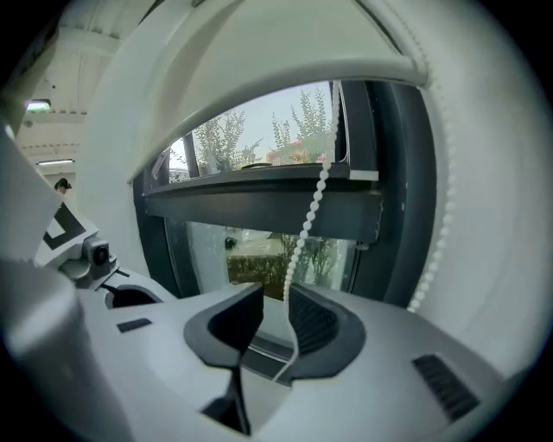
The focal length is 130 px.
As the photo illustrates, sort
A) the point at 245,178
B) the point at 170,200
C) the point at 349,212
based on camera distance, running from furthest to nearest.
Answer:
the point at 170,200 → the point at 245,178 → the point at 349,212

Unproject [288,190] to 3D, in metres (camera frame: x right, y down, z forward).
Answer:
(0.015, -0.038, 0.175)

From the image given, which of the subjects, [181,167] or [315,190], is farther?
[181,167]

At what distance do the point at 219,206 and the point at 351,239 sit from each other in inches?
8.65

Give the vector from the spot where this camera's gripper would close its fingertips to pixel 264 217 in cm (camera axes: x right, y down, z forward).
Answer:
(-1.2, -5.3, 8.9)

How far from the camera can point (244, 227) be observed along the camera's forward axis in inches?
8.35

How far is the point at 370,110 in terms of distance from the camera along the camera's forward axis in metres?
0.10

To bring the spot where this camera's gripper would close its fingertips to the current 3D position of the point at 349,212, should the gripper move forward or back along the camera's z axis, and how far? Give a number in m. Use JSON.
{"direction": "forward", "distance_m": 0.043}

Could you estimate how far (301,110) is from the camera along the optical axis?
31.9 cm

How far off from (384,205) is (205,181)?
274 mm

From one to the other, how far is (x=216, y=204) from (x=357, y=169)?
23.0 cm

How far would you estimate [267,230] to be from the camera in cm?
19.7

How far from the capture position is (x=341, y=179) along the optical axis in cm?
13.8

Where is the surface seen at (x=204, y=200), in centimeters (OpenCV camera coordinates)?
(-14.8, -3.5, 24.3)

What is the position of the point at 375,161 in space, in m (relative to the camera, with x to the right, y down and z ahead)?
(0.107, -0.062, 0.115)

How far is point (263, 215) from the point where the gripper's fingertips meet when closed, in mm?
107

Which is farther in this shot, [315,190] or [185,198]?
[185,198]

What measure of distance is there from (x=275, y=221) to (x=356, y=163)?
12.9cm

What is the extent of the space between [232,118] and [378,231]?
1.850 feet

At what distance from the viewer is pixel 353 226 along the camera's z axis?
14.9 cm

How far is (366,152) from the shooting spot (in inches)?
4.59

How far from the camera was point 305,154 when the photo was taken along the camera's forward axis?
1.183 feet

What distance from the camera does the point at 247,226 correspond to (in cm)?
21.0

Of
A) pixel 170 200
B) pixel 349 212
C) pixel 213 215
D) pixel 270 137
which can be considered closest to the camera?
pixel 349 212

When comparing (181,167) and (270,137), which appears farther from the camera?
(181,167)

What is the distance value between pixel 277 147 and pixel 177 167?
1.647 ft

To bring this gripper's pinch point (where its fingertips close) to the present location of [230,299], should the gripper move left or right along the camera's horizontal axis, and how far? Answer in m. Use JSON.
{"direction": "left", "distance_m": 0.021}
